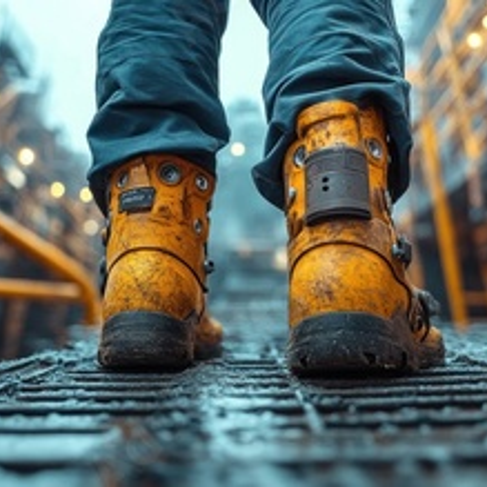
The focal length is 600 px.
Q: Give the 3D distance separating the worn leather boot at (350, 252) and the pair of work boots at (321, 259).
1. 47 mm 2. 10 mm 3. 5 mm 4. 22 mm
A: 4
Q: Measure how far the spot at (136, 307) and the boot sole at (354, 345) are from each other.
1. 550 mm 2. 313 mm 3. 179 mm
A: 3
Q: depth from camera for the worn leather boot at (350, 252)
1. 448 mm 2. 747 mm 3. 1248 mm
A: 1
